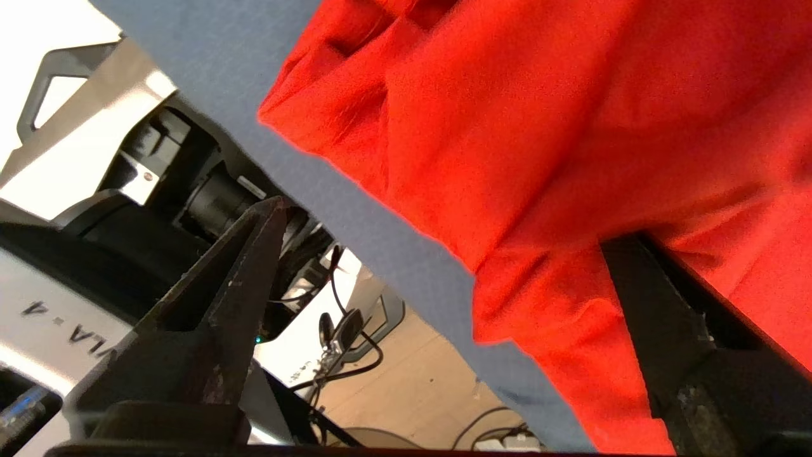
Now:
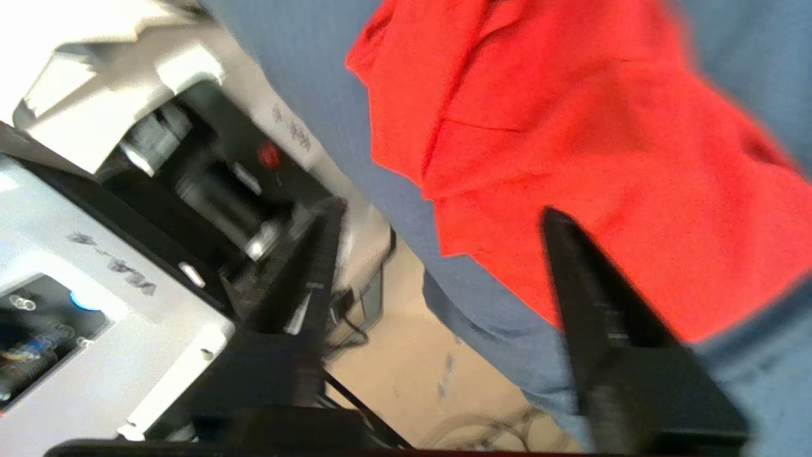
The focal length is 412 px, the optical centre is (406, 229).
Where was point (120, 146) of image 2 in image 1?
[121, 153]
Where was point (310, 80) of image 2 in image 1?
[235, 134]
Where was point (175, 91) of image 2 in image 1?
[162, 97]
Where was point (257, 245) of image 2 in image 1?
hidden
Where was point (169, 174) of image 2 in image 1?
[174, 180]
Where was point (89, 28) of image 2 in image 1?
[72, 34]
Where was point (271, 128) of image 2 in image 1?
hidden
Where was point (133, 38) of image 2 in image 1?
[116, 41]
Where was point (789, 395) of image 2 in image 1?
out of view
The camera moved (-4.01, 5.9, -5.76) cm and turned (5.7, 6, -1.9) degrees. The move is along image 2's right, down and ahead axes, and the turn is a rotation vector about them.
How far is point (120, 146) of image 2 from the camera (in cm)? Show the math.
In image 1: (121, 153)
Lens distortion: small
With the camera's turn undone = (121, 153) rotated by (-5.7, -6, 1.9) degrees = (59, 180)
Shift in x = 59 - 120 = -61 px
Pixels from centre = 59 - 406 = -347 px
Depth = (focal length * move right - pixels from centre * move ahead) / shift = (412 * (-4.01) - (-347) * (-5.76)) / (-61) = (-1652.12 - 1998.72) / (-61) = -3650.84 / (-61) = 59.8 cm
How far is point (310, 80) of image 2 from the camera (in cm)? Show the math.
In image 1: (235, 134)
Lens distortion: small
With the camera's turn undone = (235, 134) rotated by (-5.7, -6, 1.9) degrees = (189, 166)
Shift in x = 189 - 310 = -121 px
Pixels from centre = 189 - 406 = -217 px
Depth = (focal length * move right - pixels from centre * move ahead) / shift = (412 * (-4.01) - (-217) * (-5.76)) / (-121) = (-1652.12 - 1249.92) / (-121) = -2902.04 / (-121) = 24.0 cm
